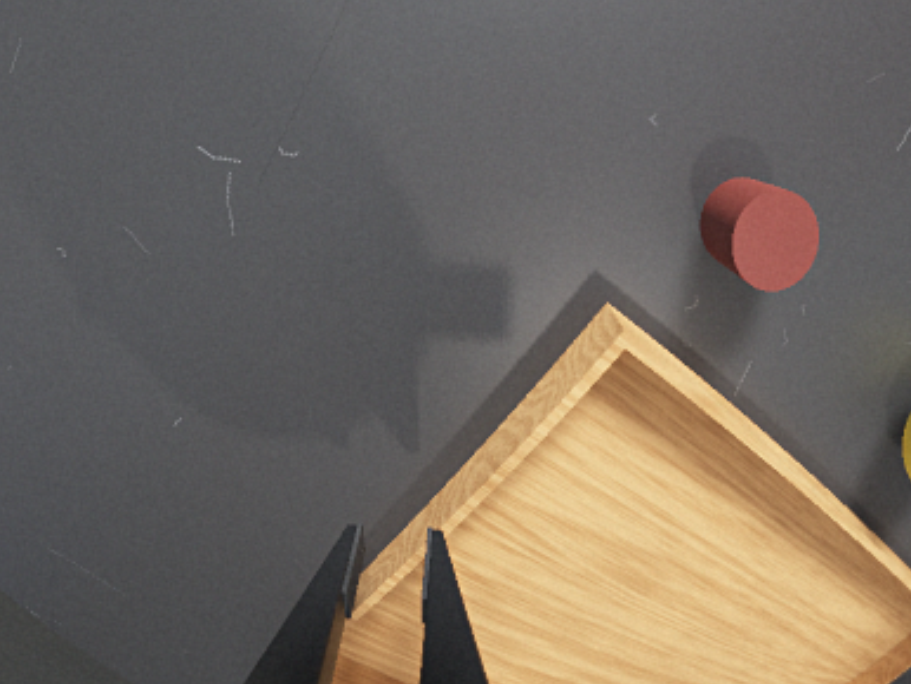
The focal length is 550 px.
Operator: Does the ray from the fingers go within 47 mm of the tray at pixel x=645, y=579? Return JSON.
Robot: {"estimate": false}
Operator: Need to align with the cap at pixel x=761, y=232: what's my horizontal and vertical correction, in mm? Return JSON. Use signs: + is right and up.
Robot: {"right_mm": 85, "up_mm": 82}
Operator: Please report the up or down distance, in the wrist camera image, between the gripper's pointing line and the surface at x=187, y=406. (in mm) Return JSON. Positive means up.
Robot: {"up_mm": 18}
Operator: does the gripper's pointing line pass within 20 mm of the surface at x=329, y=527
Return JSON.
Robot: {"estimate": false}
